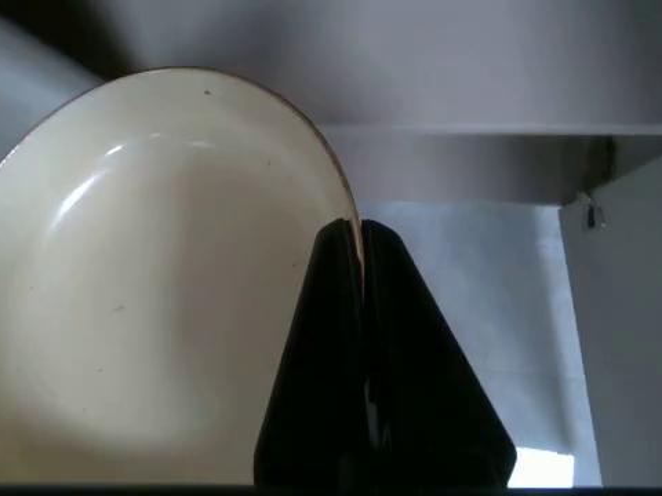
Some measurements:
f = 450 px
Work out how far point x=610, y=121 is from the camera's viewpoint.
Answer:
31.8 cm
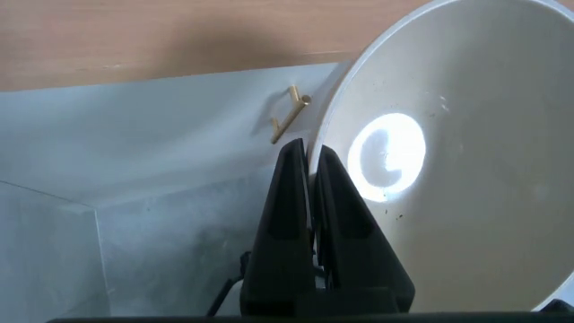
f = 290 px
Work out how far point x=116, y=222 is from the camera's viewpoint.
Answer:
80.4 cm
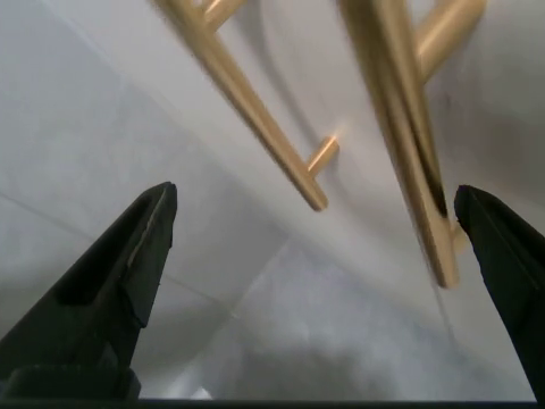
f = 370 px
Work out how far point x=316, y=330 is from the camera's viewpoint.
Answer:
76.4 cm
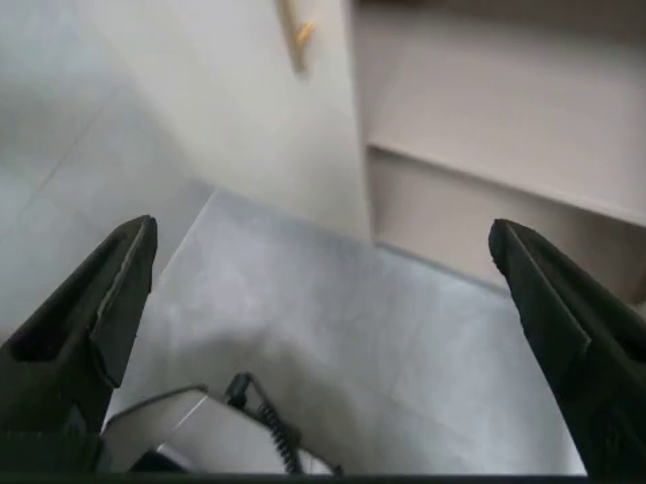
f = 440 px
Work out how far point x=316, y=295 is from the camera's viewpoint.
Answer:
89.9 cm
